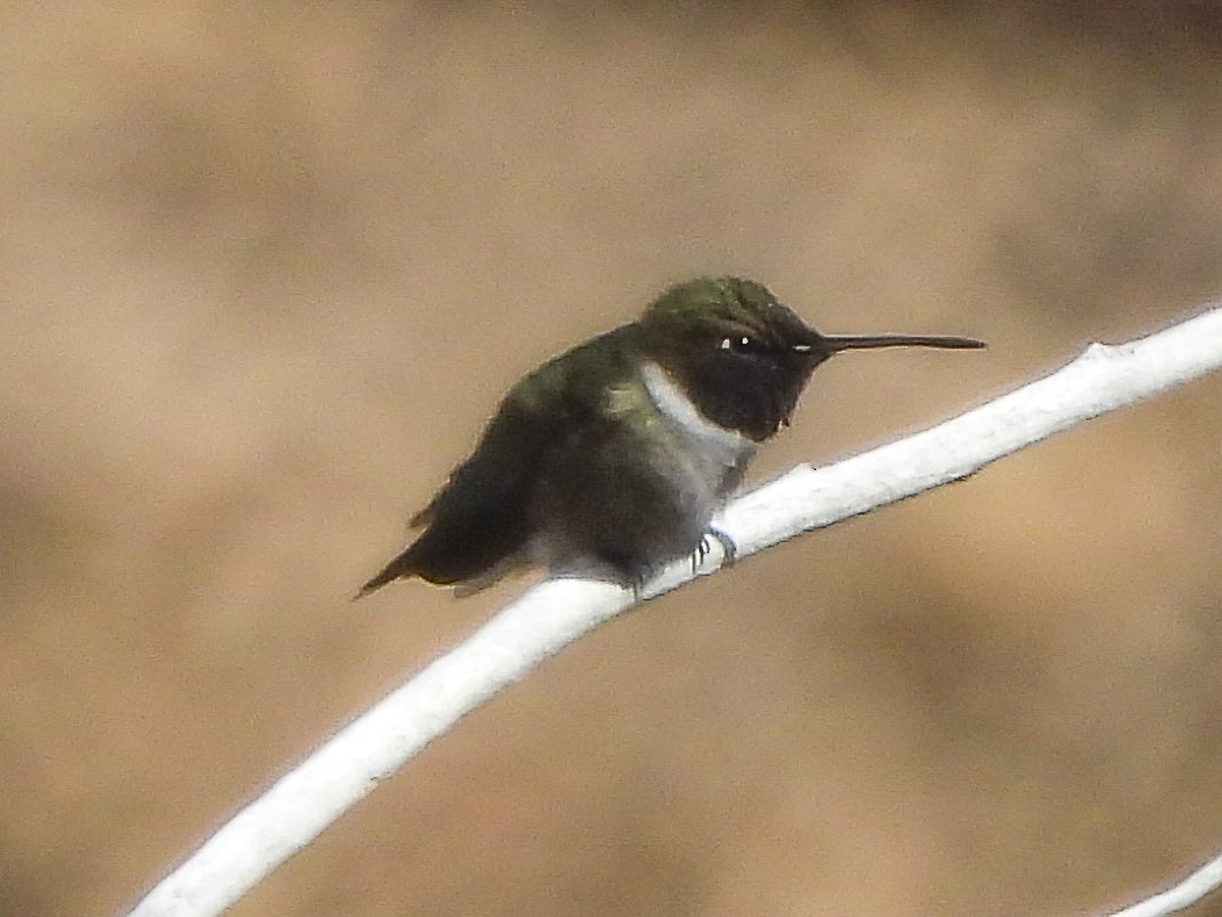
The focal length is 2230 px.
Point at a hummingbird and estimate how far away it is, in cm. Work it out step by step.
Position in the image: (629, 440)
Edge pixels: (363, 592), (966, 337)
Apparent span = √((966 - 363)² + (592 - 337)²) = 655 px
Physical span ≈ 7.3 cm
Depth = focal length · physical span / apparent span = 2230 · 7.3 / 655 = 24.9 cm
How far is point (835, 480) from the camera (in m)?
0.26
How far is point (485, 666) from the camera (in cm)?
24.7
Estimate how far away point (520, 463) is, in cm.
24.9
